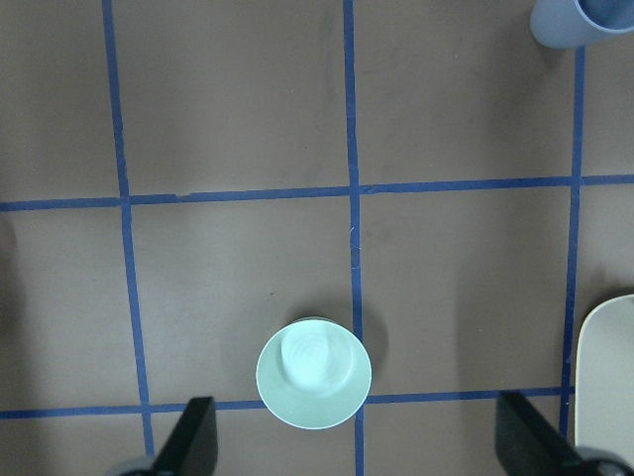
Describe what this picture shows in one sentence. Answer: A pale mint-green round dish sits on a grey-brown surface marked with a grid of blue lines, with part of a blue cup-like object at the top right, part of a white object at the right edge, and two dark gripper fingers at the bottom.
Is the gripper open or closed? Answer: The gripper is open.
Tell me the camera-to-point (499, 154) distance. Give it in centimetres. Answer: 48.7 centimeters
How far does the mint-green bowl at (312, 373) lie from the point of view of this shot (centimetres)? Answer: 52.2 centimeters
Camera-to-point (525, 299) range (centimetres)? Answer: 51.3 centimeters
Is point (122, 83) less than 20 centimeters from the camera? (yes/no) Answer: no
